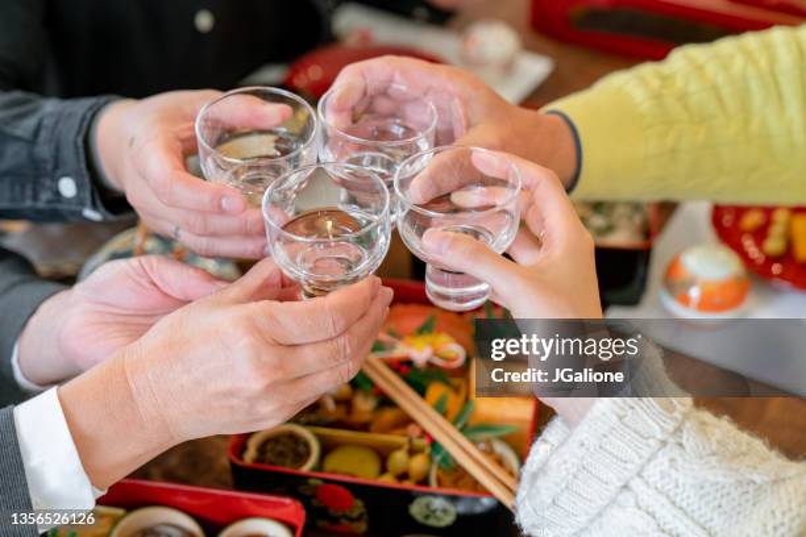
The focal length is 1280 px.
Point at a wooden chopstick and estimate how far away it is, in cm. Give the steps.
Pixel: (444, 433)
Endpoints: (366, 361), (514, 498)
Apparent span = sqrt((514 - 366)^2 + (498 - 361)^2) = 202 px
Actual span ≈ 11.6 cm
Distance = focal length * actual span / apparent span = 1280 * 11.6 / 202 = 73.5 cm
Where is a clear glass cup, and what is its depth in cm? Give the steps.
Pixel: (457, 209)
Endpoints: (455, 309), (458, 146)
Apparent span = sqrt((458 - 455)^2 + (309 - 146)^2) = 163 px
Actual span ≈ 9.0 cm
Distance = focal length * actual span / apparent span = 1280 * 9.0 / 163 = 70.7 cm
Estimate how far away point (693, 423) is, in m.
0.635
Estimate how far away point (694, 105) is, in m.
0.847
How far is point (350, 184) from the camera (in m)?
0.696
